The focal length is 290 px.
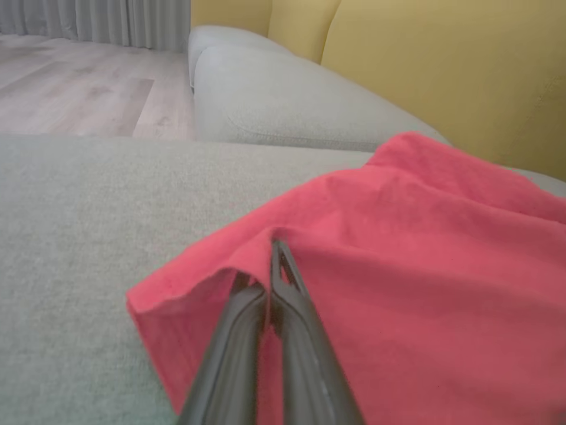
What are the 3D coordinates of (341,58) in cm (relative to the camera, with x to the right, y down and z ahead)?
(25.3, -67.6, 130.1)

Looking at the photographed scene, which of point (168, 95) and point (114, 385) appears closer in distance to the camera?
point (114, 385)

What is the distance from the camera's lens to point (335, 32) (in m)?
1.366

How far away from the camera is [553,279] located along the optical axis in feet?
0.666

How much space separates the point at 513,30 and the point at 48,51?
9.705 feet

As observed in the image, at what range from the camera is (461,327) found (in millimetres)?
148

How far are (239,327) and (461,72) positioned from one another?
0.888 meters

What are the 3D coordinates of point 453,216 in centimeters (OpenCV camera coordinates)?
(13.2, 0.4, 22.9)

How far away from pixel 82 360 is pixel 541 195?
0.341 meters

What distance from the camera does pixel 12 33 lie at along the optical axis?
2.561m

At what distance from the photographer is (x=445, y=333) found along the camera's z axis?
0.144m

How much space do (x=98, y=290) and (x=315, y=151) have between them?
280 mm

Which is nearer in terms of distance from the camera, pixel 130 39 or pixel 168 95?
pixel 168 95

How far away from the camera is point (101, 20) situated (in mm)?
2725

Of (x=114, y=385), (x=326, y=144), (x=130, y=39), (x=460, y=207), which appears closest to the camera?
(x=114, y=385)

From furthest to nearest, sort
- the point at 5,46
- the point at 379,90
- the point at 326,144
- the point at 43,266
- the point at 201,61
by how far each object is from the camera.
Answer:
1. the point at 5,46
2. the point at 201,61
3. the point at 379,90
4. the point at 326,144
5. the point at 43,266

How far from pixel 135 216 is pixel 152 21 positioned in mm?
3499

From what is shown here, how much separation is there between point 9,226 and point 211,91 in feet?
2.221

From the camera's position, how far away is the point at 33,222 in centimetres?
16.8

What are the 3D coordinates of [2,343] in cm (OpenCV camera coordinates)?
(-12.0, 5.6, 10.9)

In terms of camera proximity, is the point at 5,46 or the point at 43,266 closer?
the point at 43,266

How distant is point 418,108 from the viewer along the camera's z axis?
2.829 feet

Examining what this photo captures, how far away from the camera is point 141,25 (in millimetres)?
2837
